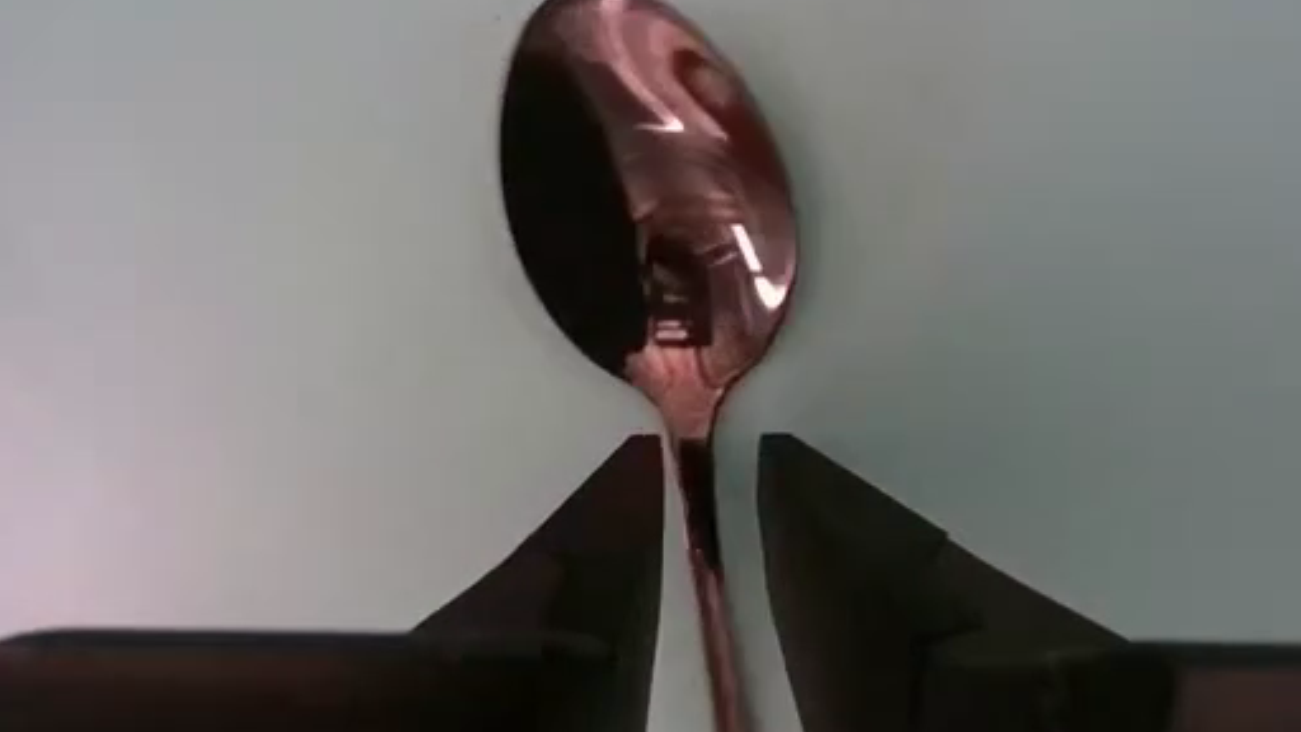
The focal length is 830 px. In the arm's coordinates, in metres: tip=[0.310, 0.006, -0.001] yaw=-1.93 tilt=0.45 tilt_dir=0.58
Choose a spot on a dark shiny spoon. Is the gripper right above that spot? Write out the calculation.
Dark shiny spoon: at (644, 189)
Where the gripper would land: (707, 466)
Error right in the picture ≈ -0.006 m
Error up in the picture ≈ 0.037 m
Picture right, in the arm's axes = (cos(yaw), sin(yaw)) = (cos(-1.93), sin(-1.93)) = (-0.352, -0.936)
Picture up, in the arm's axes = (-sin(yaw), cos(yaw)) = (0.936, -0.352)
Move = error right × picture right + error up × picture up = -0.006 × (-0.352, -0.936) + 0.037 × (0.936, -0.352) = (0.037, -0.007) m
Goal = tip + move = (0.310, 0.006) + (0.037, -0.007) = (0.347, -0.001) m
Length of the move = √(0.037² + (-0.007)²) = 0.038 m
Lined up (within 0.02 m)? 0.038 ≥ 0.02, so no
